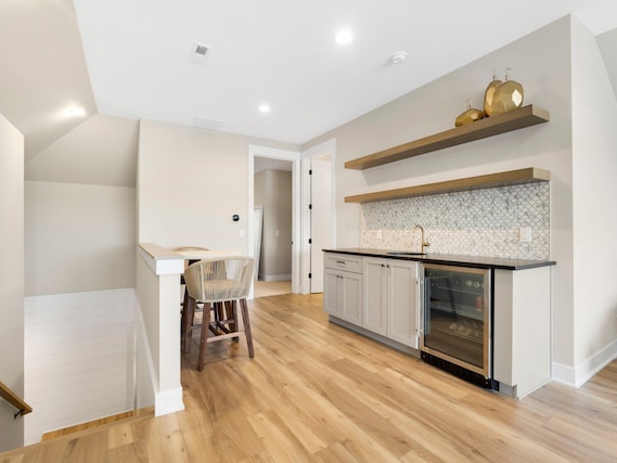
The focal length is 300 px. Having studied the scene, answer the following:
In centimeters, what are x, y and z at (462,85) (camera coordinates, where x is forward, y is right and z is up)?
(281, 146, 138)

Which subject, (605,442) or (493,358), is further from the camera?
(493,358)

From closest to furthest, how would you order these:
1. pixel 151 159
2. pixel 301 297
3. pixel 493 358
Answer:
pixel 493 358 → pixel 151 159 → pixel 301 297

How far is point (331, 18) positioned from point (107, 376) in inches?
217

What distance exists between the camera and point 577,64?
2.17m

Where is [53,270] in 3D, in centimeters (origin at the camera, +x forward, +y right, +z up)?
(505, -436, -67)

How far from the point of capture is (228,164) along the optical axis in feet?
15.7

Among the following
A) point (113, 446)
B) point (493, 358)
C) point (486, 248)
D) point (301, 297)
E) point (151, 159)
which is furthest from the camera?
point (301, 297)

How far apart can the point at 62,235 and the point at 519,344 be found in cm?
654

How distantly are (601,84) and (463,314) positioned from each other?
7.15 ft

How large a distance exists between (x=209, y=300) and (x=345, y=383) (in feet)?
4.11

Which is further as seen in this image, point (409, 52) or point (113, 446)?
point (409, 52)

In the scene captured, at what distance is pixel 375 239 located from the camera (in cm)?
379

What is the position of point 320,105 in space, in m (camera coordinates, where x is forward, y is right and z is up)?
(3.75, 0.15, 1.59)

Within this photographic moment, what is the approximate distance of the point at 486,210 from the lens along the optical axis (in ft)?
8.58

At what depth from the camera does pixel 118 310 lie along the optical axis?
17.2ft

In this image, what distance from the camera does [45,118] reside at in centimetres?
328

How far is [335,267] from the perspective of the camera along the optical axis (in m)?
3.51

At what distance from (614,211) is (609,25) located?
4.77 feet

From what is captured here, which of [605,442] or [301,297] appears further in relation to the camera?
[301,297]

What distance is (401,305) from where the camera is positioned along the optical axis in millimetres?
2658

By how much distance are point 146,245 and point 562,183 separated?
12.4 feet

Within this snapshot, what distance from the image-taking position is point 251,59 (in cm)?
274
